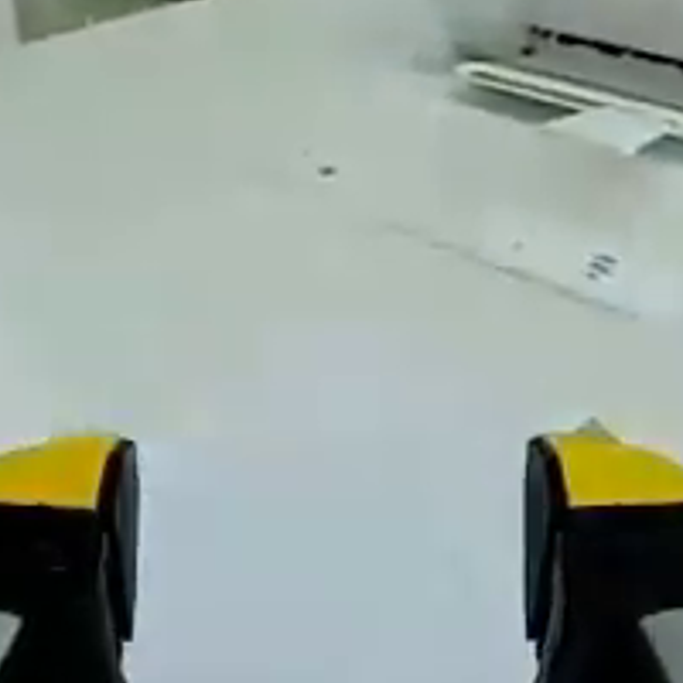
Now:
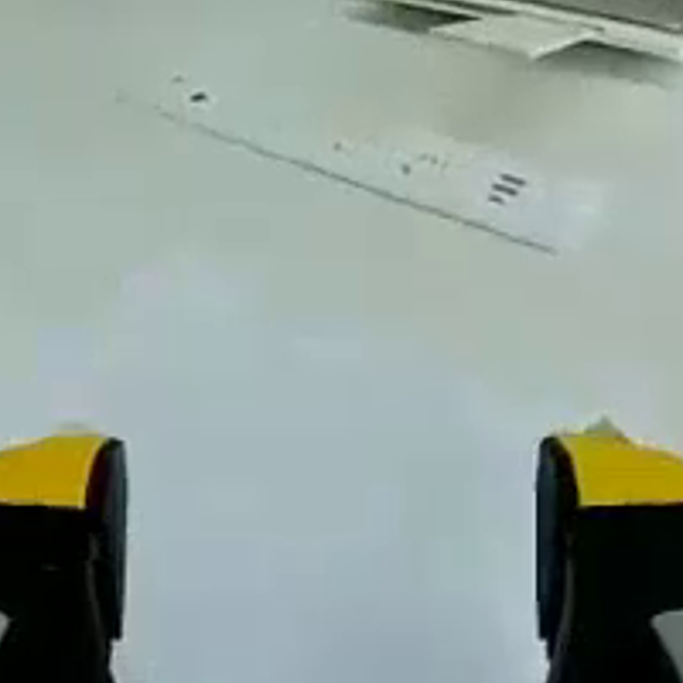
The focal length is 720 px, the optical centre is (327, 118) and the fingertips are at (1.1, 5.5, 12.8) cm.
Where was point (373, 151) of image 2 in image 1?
[471, 230]
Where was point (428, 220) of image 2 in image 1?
[520, 294]
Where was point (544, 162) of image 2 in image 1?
[630, 244]
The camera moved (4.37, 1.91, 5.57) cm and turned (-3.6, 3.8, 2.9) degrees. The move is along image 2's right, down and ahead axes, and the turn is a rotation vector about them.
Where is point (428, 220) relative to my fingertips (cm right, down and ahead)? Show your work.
Same point in image 1: (520, 294)
Lens distortion: too large to triangulate
Depth ≈ 31.5 cm
Right of the camera = (x - centre x) × depth / focal length = (428 - 327) × 31.5 / 720 = 4.4 cm
Down from the camera = (y - centre y) × depth / focal length = (220 - 118) × 31.5 / 720 = 4.5 cm
From the fingertips = (right, down, depth) - fingertips = (4.4, 4.5, 31.5) - (1.1, 5.5, 12.8) = (3.3, -1.0, 18.7) cm
Between the fingers? no
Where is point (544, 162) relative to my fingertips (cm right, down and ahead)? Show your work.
Same point in image 1: (630, 244)
Lens distortion: too large to triangulate
Depth ≈ 35.7 cm
Right of the camera ≈ 11.1 cm
Down from the camera ≈ 2.2 cm
From the fingertips = (right, down, depth) - fingertips = (11.1, 2.2, 35.7) - (1.1, 5.5, 12.8) = (10.0, -3.3, 22.9) cm
Between the fingers? no
